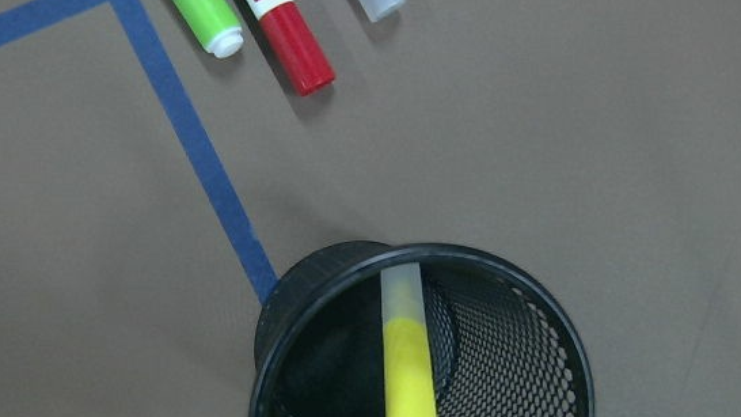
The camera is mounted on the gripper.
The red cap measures 14 millimetres across.
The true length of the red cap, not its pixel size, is 32 millimetres.
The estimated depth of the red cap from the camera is 227 millimetres.
